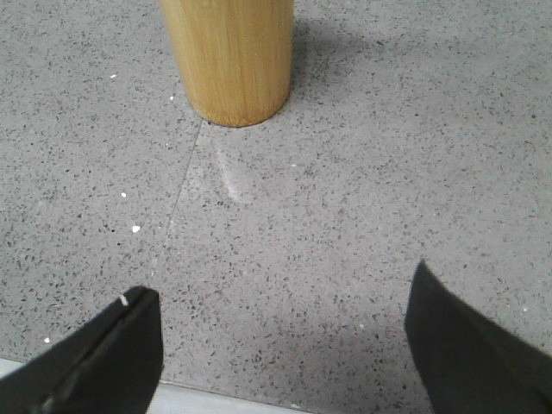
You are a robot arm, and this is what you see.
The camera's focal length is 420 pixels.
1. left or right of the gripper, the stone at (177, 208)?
Left
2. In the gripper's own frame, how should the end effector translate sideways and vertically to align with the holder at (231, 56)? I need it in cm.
2.9 centimeters to the left, 6.0 centimeters up
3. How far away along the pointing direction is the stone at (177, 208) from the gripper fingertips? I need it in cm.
16.3 centimeters
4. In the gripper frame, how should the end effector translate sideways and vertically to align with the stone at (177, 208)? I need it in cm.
6.8 centimeters to the left, 3.5 centimeters down
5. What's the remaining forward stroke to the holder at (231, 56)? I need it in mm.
166 millimeters
